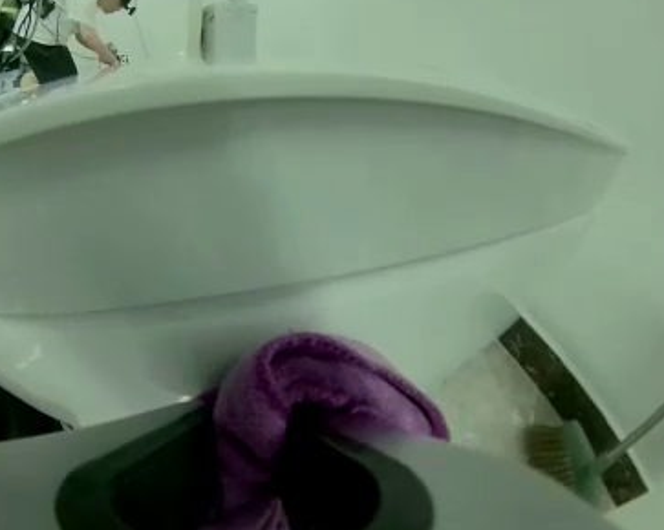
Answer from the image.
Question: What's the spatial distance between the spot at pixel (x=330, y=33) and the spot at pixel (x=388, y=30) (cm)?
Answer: 30.0 cm.

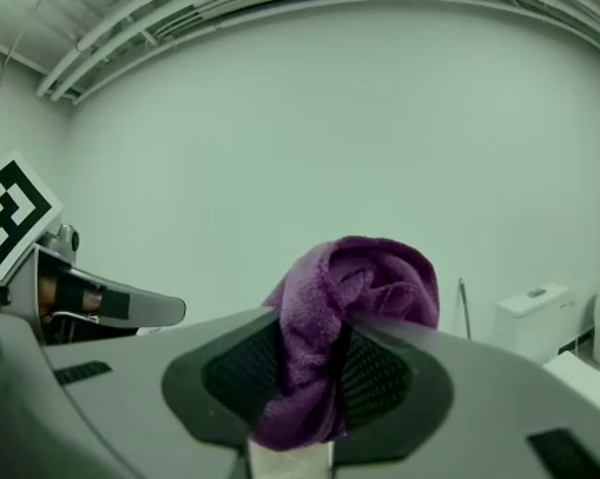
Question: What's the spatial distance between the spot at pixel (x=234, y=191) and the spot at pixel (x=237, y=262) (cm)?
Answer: 38.7 cm.

